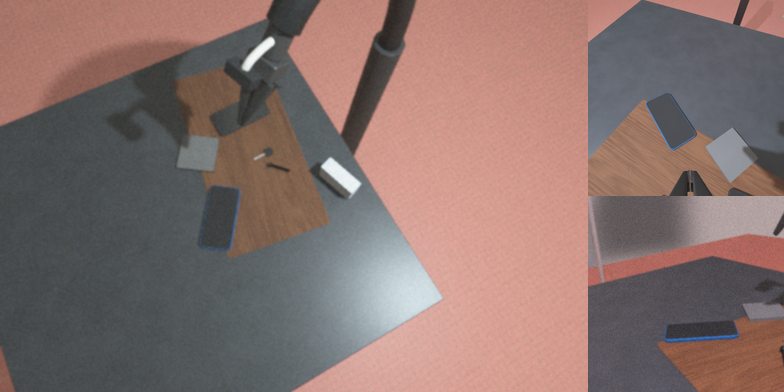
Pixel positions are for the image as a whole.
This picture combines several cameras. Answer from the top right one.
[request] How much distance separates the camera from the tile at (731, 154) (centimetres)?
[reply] 33.0 cm
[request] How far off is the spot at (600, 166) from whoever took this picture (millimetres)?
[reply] 318 mm
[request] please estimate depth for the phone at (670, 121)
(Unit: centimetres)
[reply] 36.9 cm
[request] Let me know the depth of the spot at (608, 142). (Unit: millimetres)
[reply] 344 mm
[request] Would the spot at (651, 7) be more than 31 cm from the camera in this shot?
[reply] Yes
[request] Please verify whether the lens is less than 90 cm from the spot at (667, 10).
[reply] Yes
